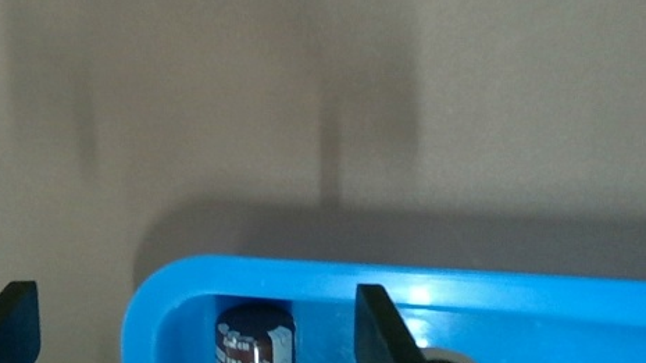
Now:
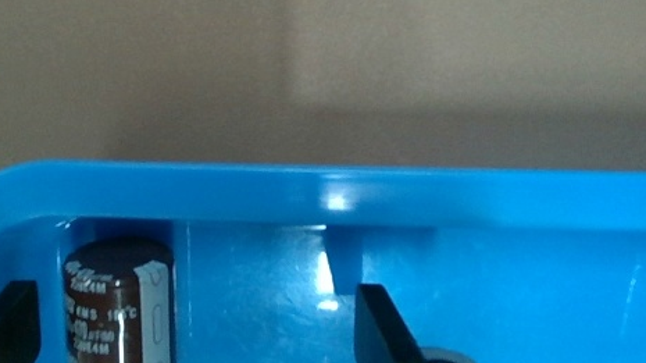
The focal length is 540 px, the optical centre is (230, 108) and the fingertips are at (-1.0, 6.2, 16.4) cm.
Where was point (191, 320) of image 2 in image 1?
out of view
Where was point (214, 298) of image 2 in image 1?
[322, 355]
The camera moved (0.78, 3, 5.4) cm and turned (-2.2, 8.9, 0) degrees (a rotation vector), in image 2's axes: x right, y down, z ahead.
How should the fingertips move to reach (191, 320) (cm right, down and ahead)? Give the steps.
Same point in image 1: out of view, so can't triangulate
Estimated depth: about 16.2 cm
Right of the camera = (x - centre x) * depth / focal length = (191 - 230) * 16.2 / 540 = -1.2 cm
Down from the camera = (y - centre y) * depth / focal length = (320 - 108) * 16.2 / 540 = 6.4 cm
Offset = (right, down, depth) - fingertips = (-1.2, 6.4, 16.2) - (-1.0, 6.2, 16.4) = (-0.2, 0.2, -0.2) cm
Would closing now pinch that exact spot? yes
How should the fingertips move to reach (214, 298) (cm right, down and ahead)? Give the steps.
Same point in image 1: (322, 355)
Lens distortion: small
Without the rotation = (322, 355) rotated by (2.2, -8.9, 0) degrees = (236, 327)
Parallax in y = 327 - 298 = 29 px
Pixels from centre = 327 - 108 = 219 px
Depth = (focal length * move down - pixels from centre * move ahead) / parallax = (540 * 3 - 219 * 5.4) / 29 = (1620 - 1182.6) / 29 = 437.4 / 29 = 15.1 cm
Right of the camera = (x - centre x) * depth / focal length = (214 - 230) * 15.1 / 540 = -0.4 cm
Down from the camera = (y - centre y) * depth / focal length = (298 - 108) * 15.1 / 540 = 5.3 cm
Offset = (right, down, depth) - fingertips = (-0.4, 5.3, 15.1) - (-1.0, 6.2, 16.4) = (0.6, -0.9, -1.3) cm
Would closing now pinch that exact spot? yes
